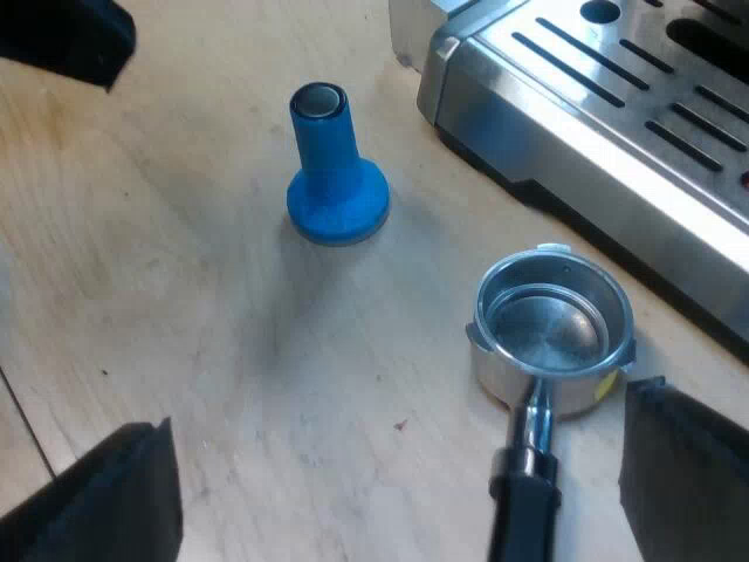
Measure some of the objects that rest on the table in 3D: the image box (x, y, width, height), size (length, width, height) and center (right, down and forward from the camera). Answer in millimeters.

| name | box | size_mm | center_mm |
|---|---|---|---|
| blue tamper | [287, 83, 103, 162] | [48, 36, 70] | [-20, -49, 328] |

